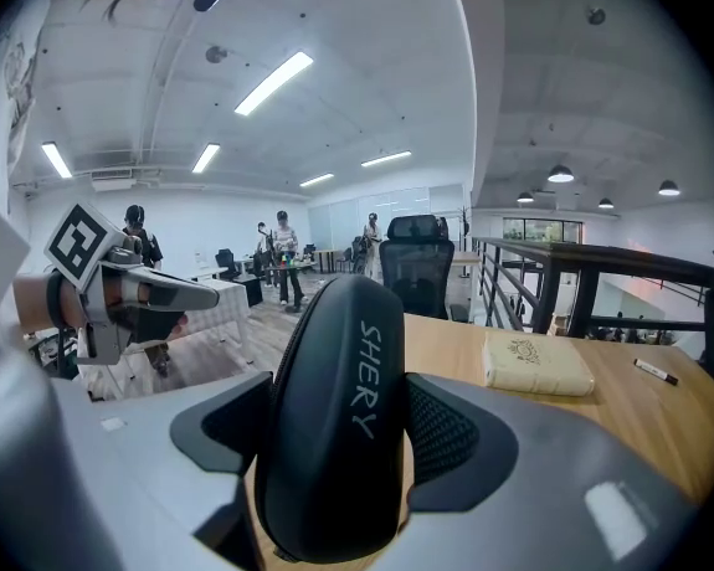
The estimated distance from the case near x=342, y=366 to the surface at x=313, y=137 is 17.9 ft.
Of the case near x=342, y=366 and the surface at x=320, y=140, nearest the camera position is the case near x=342, y=366.
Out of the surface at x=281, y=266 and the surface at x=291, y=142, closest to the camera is the surface at x=281, y=266.
